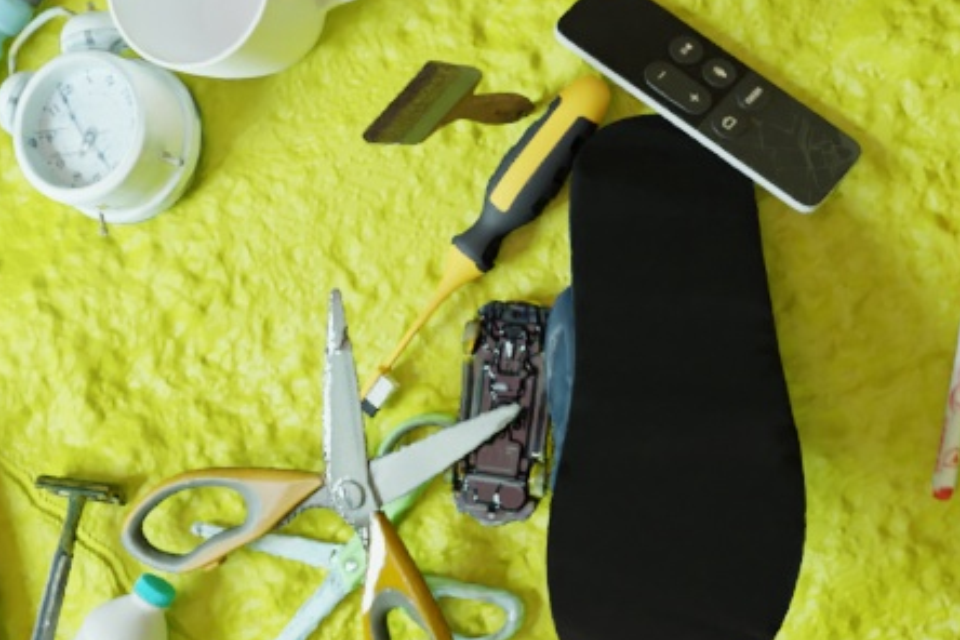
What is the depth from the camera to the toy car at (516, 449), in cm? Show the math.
Edge pixels: (515, 301), (493, 525)
Actual size across the view ≈ 10.4 cm
Size in the image = √((515 − 493)² + (525 − 301)²) = 225 px
Focal length ≈ 1980 px
Distance = focal length × actual size ÷ size in the image = 1980 × 10.4 ÷ 225 = 91.5 cm
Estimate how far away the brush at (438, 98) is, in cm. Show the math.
Edge pixels: (364, 138), (531, 100)
Actual size across the view ≈ 7.5 cm
Size in the image = √((531 − 364)² + (138 − 100)²) = 171 px
Distance = focal length × actual size ÷ size in the image = 1980 × 7.5 ÷ 171 = 86.8 cm
